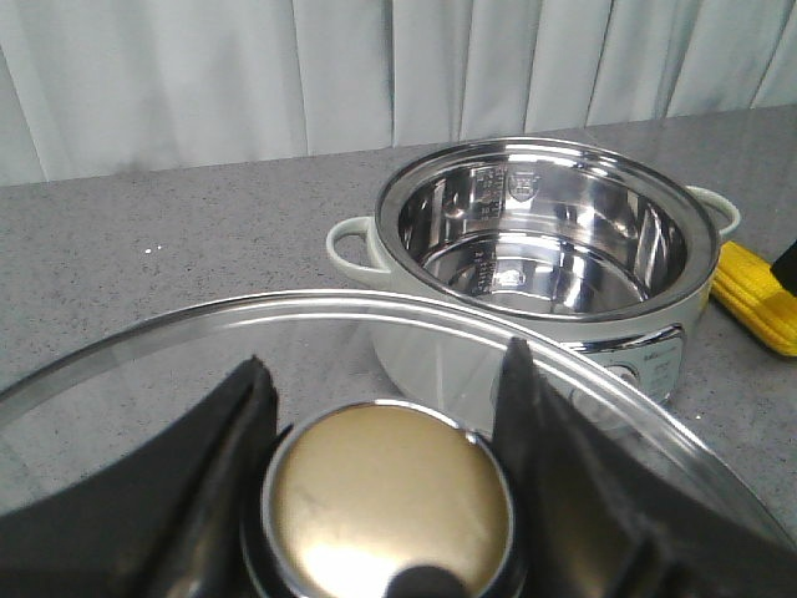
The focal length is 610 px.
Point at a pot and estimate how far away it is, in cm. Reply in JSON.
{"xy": [561, 237], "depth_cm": 53.2}
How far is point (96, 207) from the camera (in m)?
0.699
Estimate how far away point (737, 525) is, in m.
0.072
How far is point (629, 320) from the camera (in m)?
0.350
